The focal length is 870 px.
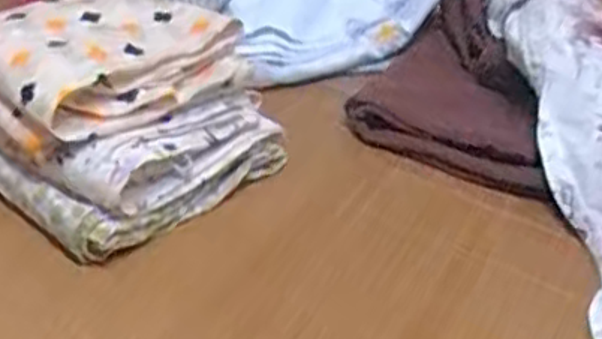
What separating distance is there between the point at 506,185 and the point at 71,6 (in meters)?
0.409

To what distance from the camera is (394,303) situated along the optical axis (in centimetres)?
67.5

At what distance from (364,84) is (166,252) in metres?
0.293

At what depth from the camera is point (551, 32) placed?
0.793 meters

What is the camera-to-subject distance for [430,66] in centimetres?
89.0

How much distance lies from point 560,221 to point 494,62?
0.199 metres

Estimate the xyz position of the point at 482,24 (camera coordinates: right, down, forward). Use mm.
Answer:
(183, -145, 874)

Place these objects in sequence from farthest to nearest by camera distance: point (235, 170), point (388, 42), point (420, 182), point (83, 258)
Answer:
point (388, 42), point (420, 182), point (235, 170), point (83, 258)

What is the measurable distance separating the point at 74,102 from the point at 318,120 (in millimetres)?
262

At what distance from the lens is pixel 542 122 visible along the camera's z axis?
75.6cm

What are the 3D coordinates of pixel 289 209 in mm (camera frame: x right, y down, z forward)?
(-10, 35, 765)

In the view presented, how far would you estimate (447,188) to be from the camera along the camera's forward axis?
0.778 meters

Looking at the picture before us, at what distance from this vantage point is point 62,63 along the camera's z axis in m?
0.653

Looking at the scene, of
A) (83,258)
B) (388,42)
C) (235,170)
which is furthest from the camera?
(388,42)

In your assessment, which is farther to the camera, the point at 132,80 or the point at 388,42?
the point at 388,42

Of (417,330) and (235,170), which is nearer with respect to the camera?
(417,330)

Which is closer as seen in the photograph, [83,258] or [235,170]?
[83,258]

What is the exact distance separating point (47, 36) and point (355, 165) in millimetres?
296

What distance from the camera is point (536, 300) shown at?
2.186 feet

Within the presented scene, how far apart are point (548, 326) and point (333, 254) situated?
0.183 m

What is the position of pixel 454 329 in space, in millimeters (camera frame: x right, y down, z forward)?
(114, 118, 646)

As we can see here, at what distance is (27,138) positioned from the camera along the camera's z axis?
2.133 feet

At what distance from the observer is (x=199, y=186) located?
70.4 cm
